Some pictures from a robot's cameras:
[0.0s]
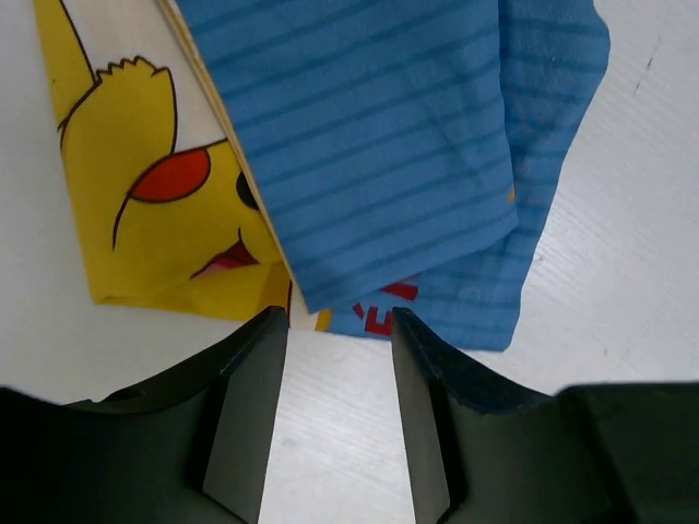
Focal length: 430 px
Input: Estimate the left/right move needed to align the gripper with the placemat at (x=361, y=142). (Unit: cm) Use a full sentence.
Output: The side-to-side move that centers the gripper on the placemat at (x=361, y=142) is 0.9 cm right.
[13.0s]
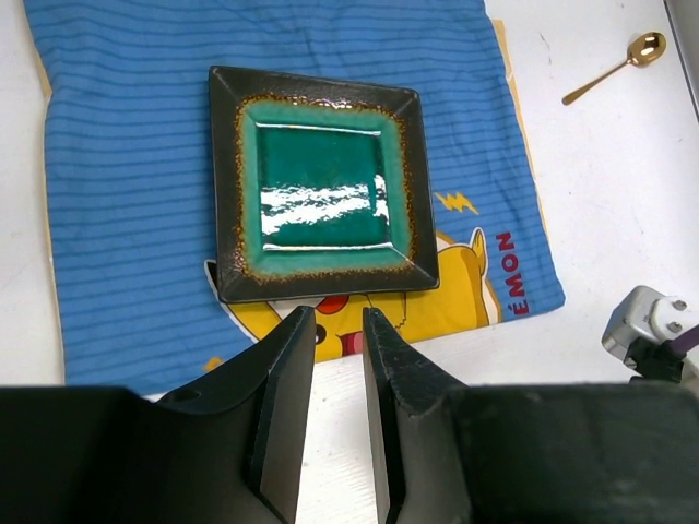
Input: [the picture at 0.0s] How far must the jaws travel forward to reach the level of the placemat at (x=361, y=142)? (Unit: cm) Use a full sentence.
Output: Measured along the approach axis, the fingertips are short of the placemat at (x=361, y=142) by 5.4 cm.
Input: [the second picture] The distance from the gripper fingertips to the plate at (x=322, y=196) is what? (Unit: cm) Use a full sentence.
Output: The Euclidean distance from the gripper fingertips to the plate at (x=322, y=196) is 26.3 cm.
